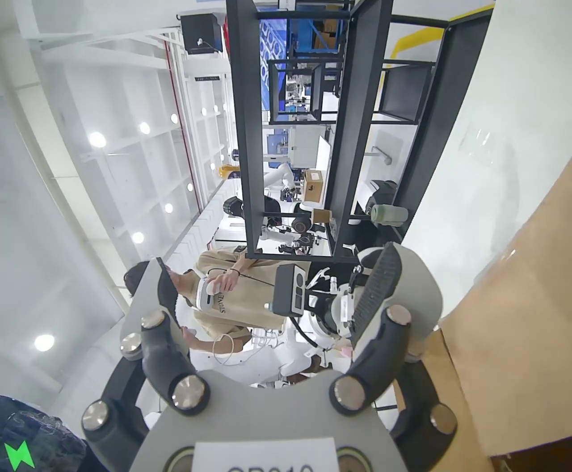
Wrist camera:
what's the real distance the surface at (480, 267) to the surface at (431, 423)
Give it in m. 0.421 meters.
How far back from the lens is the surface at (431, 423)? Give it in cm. 6.0 centimeters.
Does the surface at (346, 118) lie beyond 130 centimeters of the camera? No.
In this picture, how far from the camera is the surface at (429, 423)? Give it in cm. 6.0 centimeters.
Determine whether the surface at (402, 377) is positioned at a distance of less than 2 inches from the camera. No.
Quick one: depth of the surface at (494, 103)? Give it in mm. 325 millimeters.
